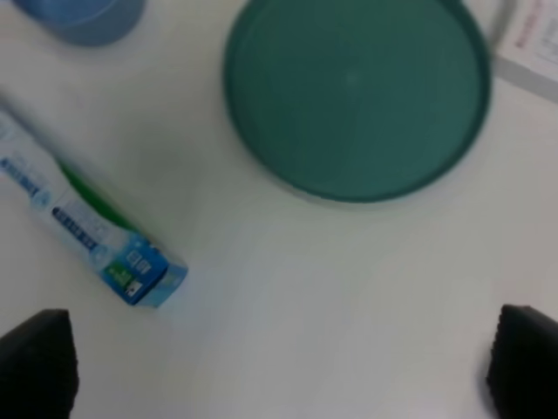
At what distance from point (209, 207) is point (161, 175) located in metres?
0.052

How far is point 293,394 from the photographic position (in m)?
0.421

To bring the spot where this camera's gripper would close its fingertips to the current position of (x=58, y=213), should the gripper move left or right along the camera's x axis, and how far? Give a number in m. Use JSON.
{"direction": "left", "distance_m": 0.169}

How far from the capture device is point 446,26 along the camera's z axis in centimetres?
47.2

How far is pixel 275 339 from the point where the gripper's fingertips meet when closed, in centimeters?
31.9

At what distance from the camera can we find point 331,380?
1.381 ft

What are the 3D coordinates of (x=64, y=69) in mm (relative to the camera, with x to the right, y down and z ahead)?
(-198, -128, 491)

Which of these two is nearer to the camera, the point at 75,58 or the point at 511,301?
the point at 511,301

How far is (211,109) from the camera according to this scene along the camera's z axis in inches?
18.74

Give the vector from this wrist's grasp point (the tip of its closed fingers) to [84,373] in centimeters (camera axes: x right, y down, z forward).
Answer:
(-4.5, 0.6, -0.4)

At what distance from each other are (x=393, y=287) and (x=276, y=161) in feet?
0.473

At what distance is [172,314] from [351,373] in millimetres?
153

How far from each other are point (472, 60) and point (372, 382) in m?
0.284

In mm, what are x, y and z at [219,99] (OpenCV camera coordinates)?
(-56, -99, 478)

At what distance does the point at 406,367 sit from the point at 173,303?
19.4 cm

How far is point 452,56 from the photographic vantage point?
466mm

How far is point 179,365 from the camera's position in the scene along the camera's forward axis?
0.431 meters

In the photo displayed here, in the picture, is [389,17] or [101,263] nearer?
[101,263]

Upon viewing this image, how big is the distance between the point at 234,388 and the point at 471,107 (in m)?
0.303

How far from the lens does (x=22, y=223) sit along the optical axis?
0.463 meters

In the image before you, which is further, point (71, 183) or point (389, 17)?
point (389, 17)

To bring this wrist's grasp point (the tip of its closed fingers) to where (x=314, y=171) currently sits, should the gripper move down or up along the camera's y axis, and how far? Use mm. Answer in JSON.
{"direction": "up", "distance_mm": 62}

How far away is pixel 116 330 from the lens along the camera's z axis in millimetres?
440

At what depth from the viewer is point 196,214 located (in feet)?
1.496

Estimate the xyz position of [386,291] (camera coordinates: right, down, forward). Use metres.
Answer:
(0.086, 0.067, 0.433)
